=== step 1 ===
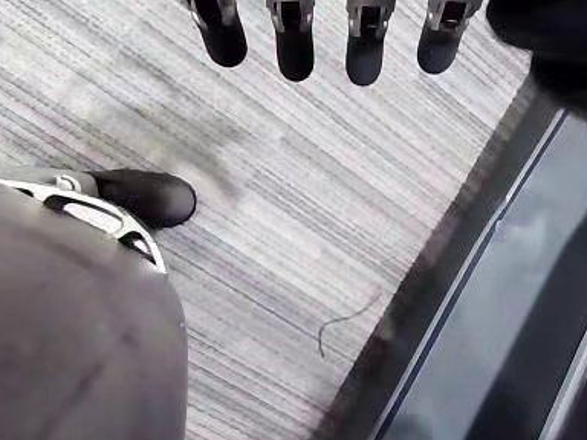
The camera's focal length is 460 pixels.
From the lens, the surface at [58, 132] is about 56.7 centimetres away.
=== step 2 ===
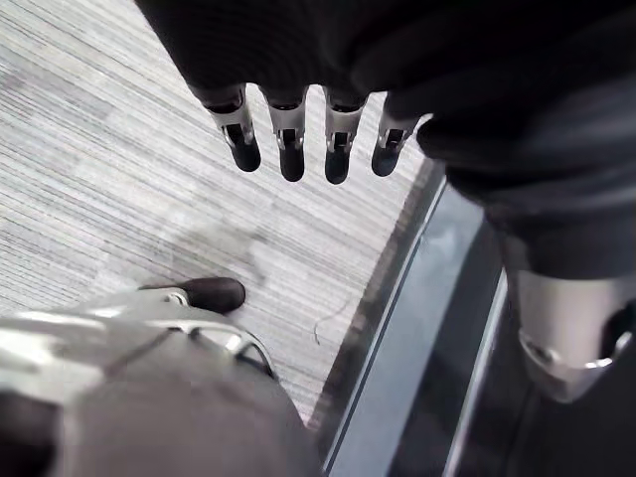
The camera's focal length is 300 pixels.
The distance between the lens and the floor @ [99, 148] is 52.2 centimetres.
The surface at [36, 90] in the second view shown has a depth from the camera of 49.9 centimetres.
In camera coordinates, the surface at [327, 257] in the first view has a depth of 63.9 centimetres.
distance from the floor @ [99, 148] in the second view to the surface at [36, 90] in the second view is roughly 13.4 centimetres
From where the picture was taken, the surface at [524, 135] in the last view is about 5.5 centimetres away.
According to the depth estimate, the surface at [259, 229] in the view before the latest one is 61.8 centimetres from the camera.
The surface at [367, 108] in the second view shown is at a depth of 68.6 centimetres.
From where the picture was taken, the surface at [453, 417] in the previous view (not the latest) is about 53.3 centimetres away.
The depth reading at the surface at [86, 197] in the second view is 51.4 centimetres.
